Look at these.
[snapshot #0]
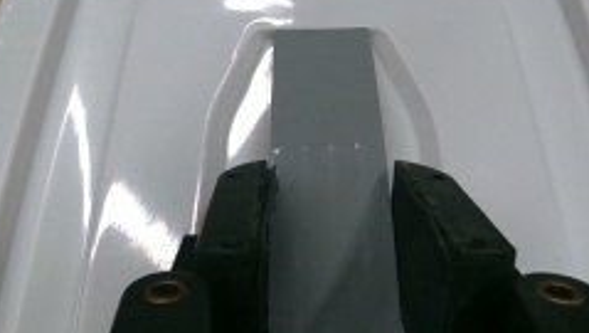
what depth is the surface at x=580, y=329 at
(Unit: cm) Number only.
6.3

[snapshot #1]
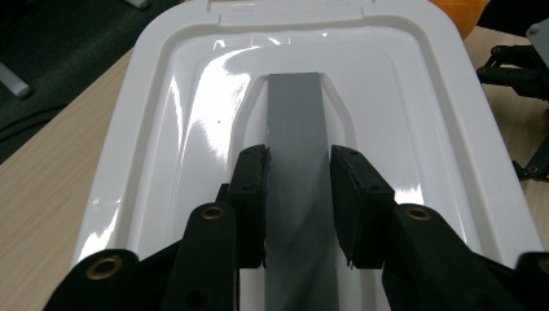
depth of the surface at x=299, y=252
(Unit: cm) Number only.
9.3

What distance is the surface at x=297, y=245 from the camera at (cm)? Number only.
9.4

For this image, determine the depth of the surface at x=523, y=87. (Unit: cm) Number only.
25.6

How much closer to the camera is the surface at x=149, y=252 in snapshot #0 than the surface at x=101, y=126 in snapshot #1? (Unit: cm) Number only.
21.3

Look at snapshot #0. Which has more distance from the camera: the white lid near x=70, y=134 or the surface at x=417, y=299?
white lid near x=70, y=134

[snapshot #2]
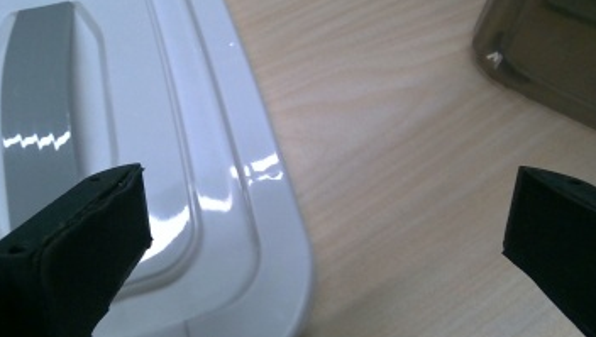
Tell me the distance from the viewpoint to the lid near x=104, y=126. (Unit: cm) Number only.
15.8

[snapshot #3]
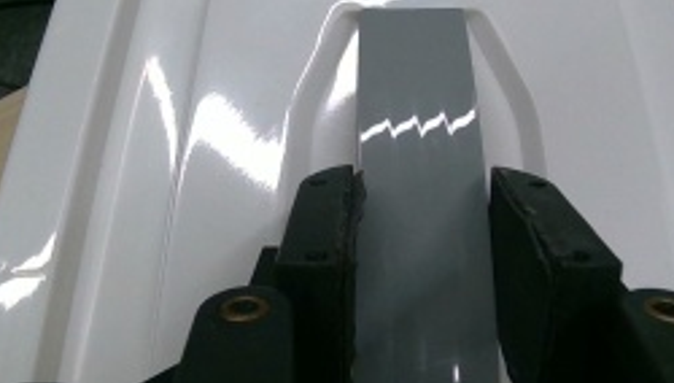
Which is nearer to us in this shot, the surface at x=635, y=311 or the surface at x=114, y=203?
surface at x=635, y=311

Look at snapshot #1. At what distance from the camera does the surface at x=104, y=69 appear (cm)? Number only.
137.2

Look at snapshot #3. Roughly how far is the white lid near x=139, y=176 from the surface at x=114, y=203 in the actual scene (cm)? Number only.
0.7

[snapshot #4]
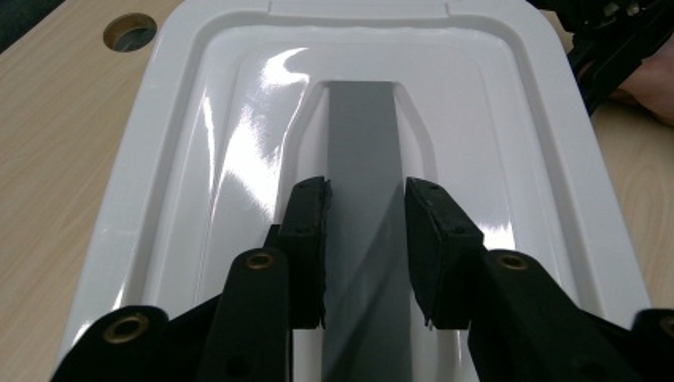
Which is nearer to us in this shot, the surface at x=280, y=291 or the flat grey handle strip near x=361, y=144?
surface at x=280, y=291

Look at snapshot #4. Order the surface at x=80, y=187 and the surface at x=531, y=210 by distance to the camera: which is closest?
surface at x=531, y=210

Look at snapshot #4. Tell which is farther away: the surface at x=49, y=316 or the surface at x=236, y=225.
surface at x=49, y=316

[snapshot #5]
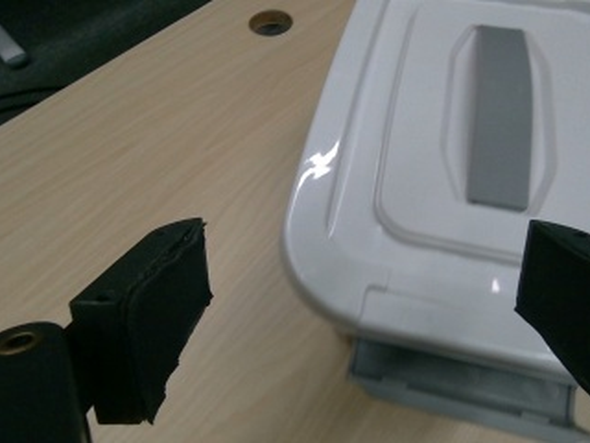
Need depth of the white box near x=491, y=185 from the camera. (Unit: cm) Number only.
17.6

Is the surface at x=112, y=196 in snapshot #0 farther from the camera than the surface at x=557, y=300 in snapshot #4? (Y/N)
Y.

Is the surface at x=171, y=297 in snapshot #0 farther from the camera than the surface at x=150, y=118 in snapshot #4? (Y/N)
N.

